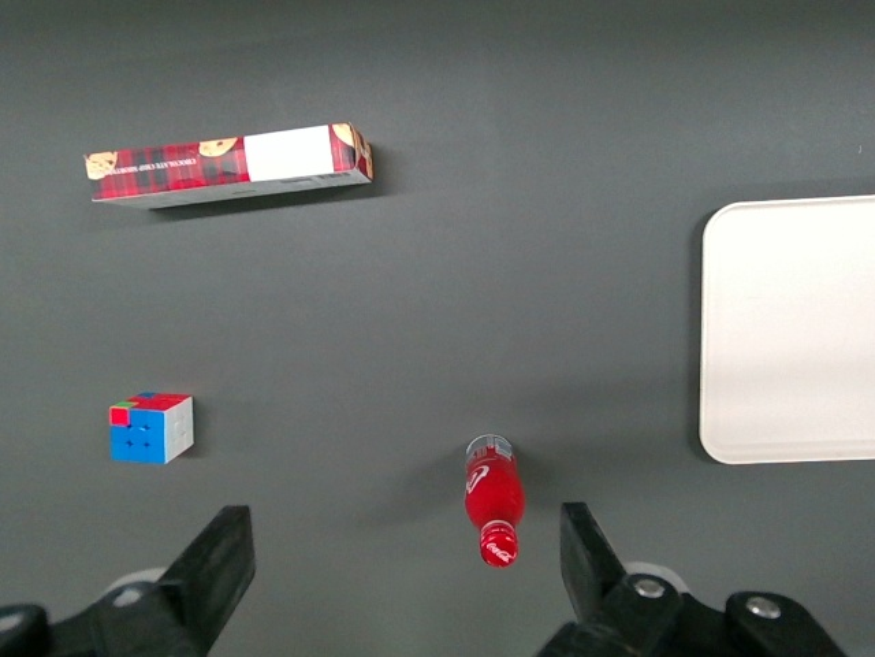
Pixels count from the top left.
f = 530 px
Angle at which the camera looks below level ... 83 degrees
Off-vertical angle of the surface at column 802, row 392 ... 89 degrees
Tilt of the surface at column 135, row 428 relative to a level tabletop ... 0 degrees
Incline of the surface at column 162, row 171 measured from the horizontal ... 2 degrees
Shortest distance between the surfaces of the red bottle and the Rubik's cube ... 11.3 in
